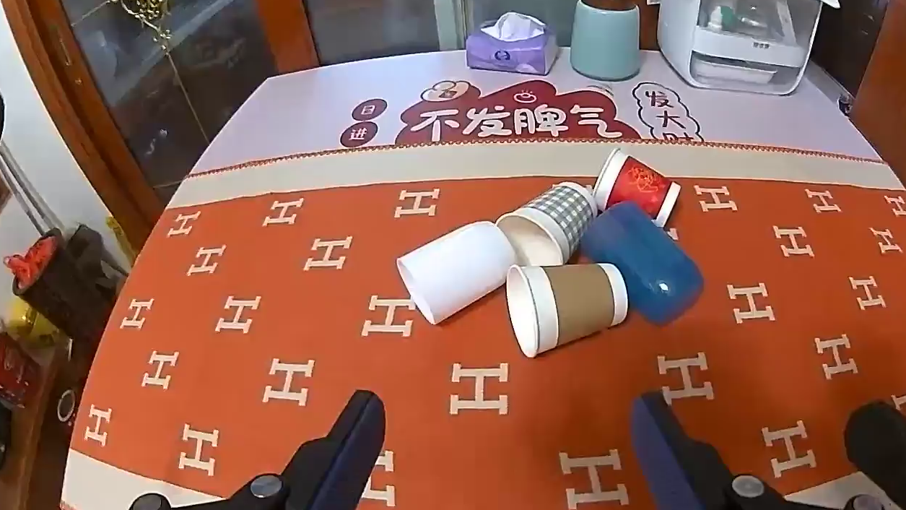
<question>If the two vertical halves of the frame changed places, would the blue cup near column 663, row 280 be found to the left of the centre line?</question>
<answer>yes</answer>
<question>With pixel x growing to the right, is the x of the blue cup near column 663, row 280 minus the x of the white cup near column 455, row 270 positive or negative?</question>
<answer>positive</answer>
<question>If a robot mixed up left and right and fetched what it thought was the right one of the red cup near column 623, row 179 and the white cup near column 455, row 270 in this image, which would it bring, the red cup near column 623, row 179 or the white cup near column 455, row 270?</question>
<answer>the white cup</answer>
